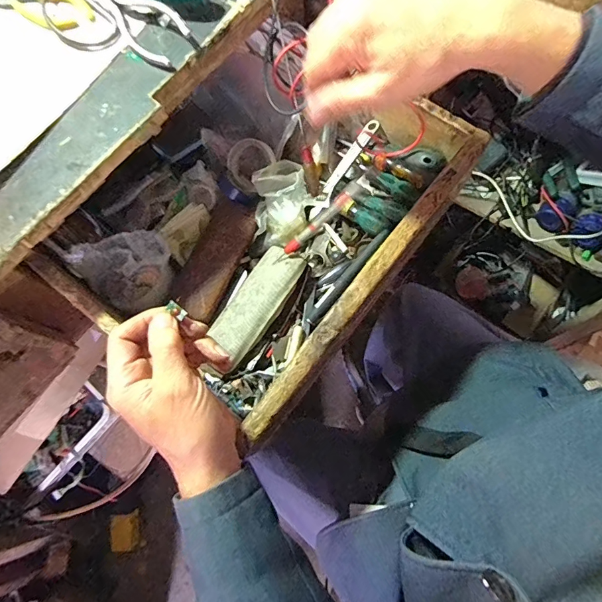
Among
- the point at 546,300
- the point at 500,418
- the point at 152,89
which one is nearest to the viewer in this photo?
the point at 152,89

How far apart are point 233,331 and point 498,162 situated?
56.7cm

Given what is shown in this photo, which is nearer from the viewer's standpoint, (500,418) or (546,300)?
(500,418)

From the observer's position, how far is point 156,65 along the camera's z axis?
36.7 centimetres

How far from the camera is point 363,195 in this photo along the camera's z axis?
509 millimetres

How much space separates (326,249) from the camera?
51.0 centimetres

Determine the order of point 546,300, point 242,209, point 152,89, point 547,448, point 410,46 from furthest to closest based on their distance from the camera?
point 546,300
point 242,209
point 152,89
point 410,46
point 547,448

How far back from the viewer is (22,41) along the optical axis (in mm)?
390

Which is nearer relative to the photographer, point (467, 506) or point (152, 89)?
point (467, 506)

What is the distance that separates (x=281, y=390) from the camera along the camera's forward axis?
363mm

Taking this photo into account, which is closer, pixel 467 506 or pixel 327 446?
pixel 467 506

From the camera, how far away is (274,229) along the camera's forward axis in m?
0.50

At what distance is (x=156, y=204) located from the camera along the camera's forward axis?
48.2 cm

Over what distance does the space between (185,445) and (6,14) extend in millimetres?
434

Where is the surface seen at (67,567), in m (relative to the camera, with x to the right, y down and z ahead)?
(-0.496, 0.566, 0.892)

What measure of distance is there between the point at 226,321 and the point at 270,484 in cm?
24.9

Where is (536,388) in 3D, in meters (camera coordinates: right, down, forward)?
(0.258, 0.096, 0.460)

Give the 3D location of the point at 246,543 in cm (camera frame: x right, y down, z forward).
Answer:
(-3.9, 17.4, 30.3)

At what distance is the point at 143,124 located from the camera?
0.36 meters

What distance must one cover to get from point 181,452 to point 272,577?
112mm

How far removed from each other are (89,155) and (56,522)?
84.5cm

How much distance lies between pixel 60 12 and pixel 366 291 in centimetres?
38.6

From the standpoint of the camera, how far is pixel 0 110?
0.37 metres
